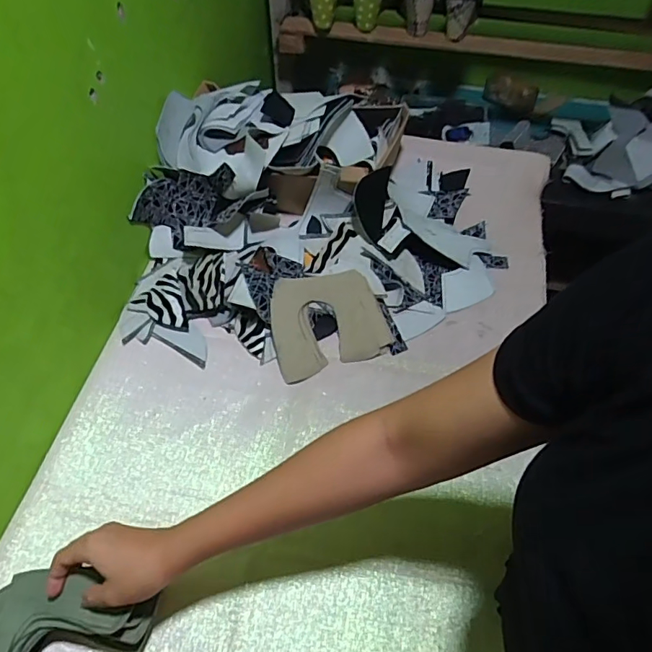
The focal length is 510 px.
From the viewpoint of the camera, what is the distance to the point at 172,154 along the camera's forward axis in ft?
2.47

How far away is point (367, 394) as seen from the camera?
0.67 m

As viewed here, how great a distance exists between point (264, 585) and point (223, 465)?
14.2 cm

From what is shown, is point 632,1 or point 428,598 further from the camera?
point 632,1

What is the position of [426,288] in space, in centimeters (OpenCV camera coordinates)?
(15.1, -5.6, 76.7)

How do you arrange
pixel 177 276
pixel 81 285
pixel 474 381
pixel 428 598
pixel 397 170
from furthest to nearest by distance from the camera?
1. pixel 397 170
2. pixel 177 276
3. pixel 81 285
4. pixel 428 598
5. pixel 474 381

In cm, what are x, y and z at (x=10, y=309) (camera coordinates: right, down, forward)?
(-32.0, -1.7, 51.7)

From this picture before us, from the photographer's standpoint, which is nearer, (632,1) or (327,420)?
(327,420)

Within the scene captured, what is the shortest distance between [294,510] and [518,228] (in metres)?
0.65

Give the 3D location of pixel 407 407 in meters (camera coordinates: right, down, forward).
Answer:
(0.064, 0.064, 0.402)

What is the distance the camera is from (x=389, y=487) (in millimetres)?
404

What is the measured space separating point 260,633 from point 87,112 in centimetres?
60.1

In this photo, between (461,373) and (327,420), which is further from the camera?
(327,420)

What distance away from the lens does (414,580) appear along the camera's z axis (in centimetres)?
54.1

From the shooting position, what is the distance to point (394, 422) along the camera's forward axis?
400 millimetres

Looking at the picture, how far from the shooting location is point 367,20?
1.00 metres

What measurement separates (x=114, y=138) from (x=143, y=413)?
35.4cm

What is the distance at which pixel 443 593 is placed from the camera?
534mm

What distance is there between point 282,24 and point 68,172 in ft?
2.14

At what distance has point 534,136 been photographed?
1.21 m

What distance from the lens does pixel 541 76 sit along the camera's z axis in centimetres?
130.3

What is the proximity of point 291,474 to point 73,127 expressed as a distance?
0.45 meters

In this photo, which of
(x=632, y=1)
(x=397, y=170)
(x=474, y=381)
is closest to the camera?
(x=474, y=381)
